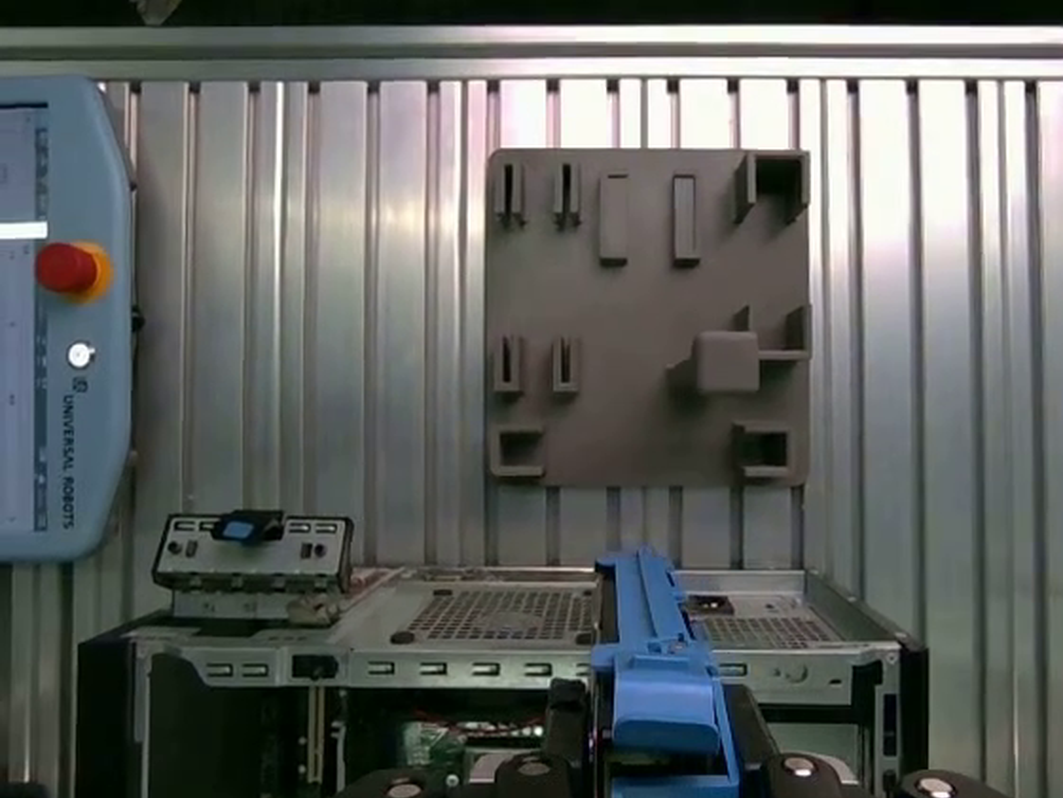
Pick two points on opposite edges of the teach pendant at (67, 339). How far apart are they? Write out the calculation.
True size ≈ 29.2 cm
Edge pixels: (67, 76), (67, 560)
Size in pixels = 560 - 76 = 484 px
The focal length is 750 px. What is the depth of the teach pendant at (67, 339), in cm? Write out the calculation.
Depth = focal length · true size / size in pixels = 750 · 29.2 / 484 = 45.2 cm
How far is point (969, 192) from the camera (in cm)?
49.4
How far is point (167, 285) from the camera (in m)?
0.49
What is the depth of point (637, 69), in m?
0.49
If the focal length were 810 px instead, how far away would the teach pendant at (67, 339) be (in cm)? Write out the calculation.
Depth = focal length · true size / size in pixels = 810 · 29.2 / 484 = 48.9 cm
